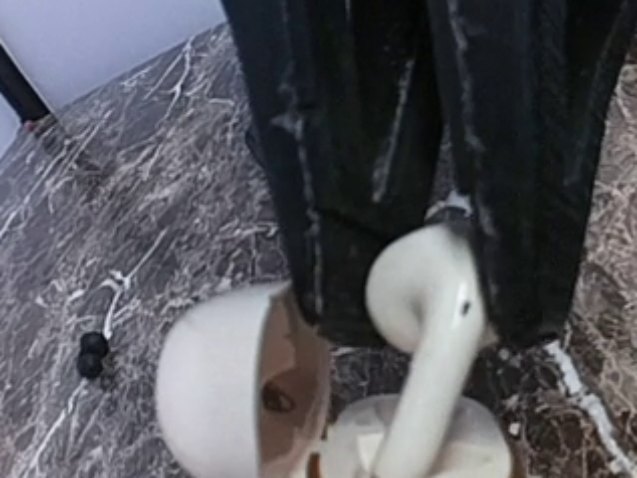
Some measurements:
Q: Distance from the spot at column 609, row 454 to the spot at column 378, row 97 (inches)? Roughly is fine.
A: 6 inches
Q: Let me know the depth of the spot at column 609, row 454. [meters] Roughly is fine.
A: 0.19 meters
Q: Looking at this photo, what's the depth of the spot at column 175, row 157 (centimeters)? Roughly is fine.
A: 51 centimeters
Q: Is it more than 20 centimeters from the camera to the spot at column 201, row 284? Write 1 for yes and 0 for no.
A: 1
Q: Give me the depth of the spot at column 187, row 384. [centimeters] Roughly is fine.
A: 7 centimeters
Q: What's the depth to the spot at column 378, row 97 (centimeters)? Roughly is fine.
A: 8 centimeters
